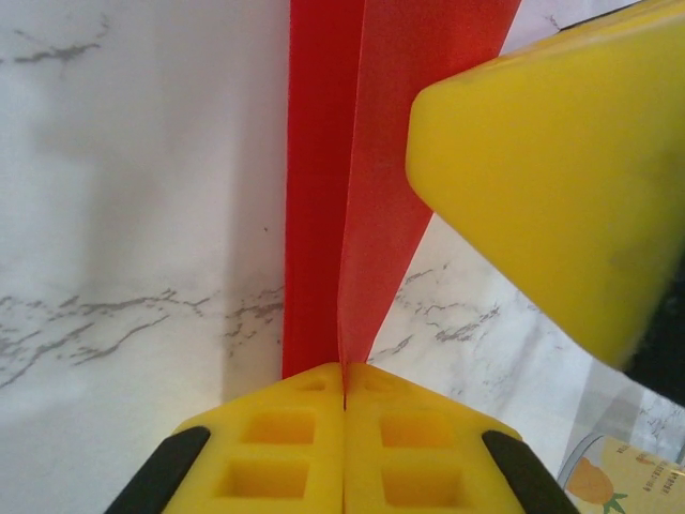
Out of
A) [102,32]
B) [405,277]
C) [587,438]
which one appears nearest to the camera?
[102,32]

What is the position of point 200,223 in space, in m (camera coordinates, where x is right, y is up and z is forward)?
(-0.024, 0.006, 0.072)

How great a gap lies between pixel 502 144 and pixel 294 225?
0.140ft

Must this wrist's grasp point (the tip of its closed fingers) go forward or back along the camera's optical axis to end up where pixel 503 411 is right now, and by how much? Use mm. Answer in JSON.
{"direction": "forward", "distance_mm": 46}

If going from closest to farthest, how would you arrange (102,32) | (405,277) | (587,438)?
1. (102,32)
2. (405,277)
3. (587,438)

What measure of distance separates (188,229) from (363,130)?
0.122ft

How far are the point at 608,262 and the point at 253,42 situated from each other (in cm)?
6.6

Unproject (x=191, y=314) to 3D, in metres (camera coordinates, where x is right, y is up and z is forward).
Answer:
(-0.026, -0.010, 0.073)

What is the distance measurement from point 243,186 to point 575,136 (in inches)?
2.11

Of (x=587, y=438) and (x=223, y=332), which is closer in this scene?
(x=223, y=332)

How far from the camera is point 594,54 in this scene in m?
0.040

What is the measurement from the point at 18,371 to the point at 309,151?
0.057 metres

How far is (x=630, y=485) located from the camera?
0.161 meters

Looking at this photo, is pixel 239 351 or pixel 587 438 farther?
pixel 587 438

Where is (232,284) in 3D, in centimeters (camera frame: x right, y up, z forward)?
(-2.0, -0.5, 7.7)

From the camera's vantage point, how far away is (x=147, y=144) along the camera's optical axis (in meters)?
0.066

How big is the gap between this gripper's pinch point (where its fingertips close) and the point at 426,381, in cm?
3.0

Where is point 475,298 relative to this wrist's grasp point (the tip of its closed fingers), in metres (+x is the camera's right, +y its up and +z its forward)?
(0.039, 0.017, 0.029)

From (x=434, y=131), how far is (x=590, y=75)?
0.022 m

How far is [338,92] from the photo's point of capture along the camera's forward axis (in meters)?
0.078

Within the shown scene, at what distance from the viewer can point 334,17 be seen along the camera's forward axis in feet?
0.246

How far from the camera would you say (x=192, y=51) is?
68 mm

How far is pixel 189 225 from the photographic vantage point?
0.071 meters

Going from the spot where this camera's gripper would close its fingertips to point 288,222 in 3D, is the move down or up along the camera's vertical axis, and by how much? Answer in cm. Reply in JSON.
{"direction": "up", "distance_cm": 3.6}

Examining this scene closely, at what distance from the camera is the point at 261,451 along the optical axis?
0.059 m

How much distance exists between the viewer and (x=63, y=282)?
6.1 centimetres

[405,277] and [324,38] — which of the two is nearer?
[324,38]
